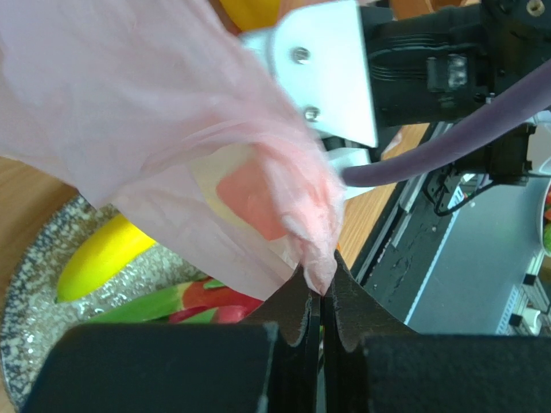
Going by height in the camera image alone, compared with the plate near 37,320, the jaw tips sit higher.
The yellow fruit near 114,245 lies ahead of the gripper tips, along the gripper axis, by 65 mm.
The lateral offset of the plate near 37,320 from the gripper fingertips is 200 mm to the left.
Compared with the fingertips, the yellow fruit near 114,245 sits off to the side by 148 mm to the left.
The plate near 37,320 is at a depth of 257 mm.
